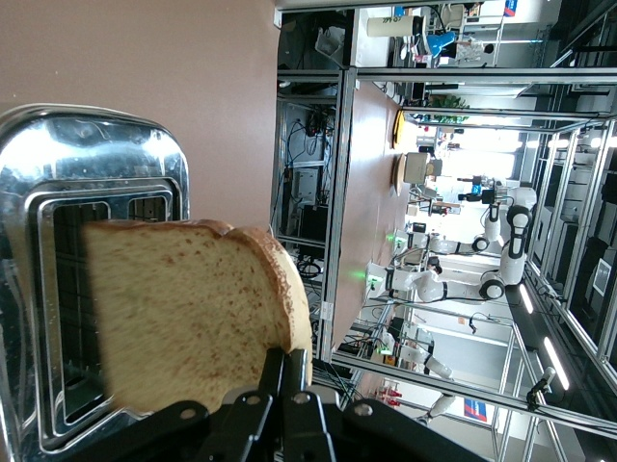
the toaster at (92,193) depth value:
22.1 centimeters.
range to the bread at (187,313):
18.0 centimeters.
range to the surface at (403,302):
206.9 centimeters.
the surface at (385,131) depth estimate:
196.7 centimeters.
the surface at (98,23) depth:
39.1 centimeters.
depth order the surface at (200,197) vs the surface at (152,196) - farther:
The surface at (200,197).
